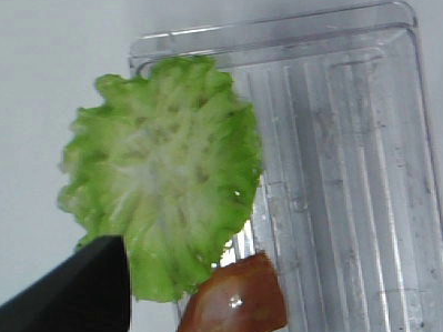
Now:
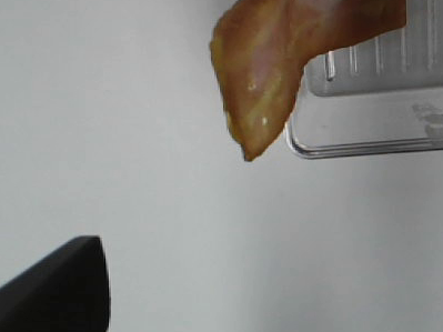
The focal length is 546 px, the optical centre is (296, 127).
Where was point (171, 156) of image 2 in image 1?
out of view
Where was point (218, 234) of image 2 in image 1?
out of view
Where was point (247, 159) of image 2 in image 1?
out of view
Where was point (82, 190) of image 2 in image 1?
out of view
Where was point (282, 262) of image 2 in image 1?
out of view
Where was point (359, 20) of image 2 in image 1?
[251, 324]
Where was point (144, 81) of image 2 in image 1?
out of view
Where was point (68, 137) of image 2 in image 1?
out of view
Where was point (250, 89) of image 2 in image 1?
out of view
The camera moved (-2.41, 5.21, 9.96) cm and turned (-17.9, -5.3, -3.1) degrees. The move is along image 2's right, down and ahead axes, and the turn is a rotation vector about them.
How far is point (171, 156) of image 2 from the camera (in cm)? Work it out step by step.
Match in image 1: out of view, so can't triangulate
Depth ≈ 25.4 cm
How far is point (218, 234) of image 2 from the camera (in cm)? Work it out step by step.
Match in image 1: out of view, so can't triangulate
Depth ≈ 26.8 cm
